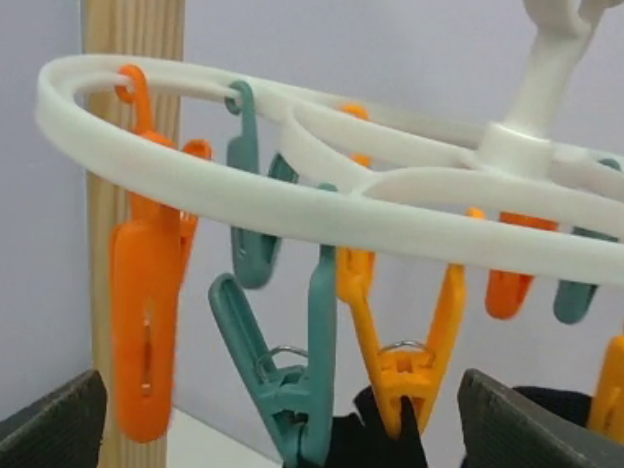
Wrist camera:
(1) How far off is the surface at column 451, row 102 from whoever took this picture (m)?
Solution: 0.539 m.
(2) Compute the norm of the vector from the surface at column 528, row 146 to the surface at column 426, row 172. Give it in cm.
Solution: The distance is about 4.4 cm.
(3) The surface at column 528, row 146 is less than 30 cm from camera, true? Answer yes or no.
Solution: Yes.
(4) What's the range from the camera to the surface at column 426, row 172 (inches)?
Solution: About 7.5 in.
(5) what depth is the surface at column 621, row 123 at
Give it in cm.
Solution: The surface at column 621, row 123 sits about 49.6 cm away.
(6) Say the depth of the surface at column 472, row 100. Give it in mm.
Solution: The camera is 531 mm from the surface at column 472, row 100.
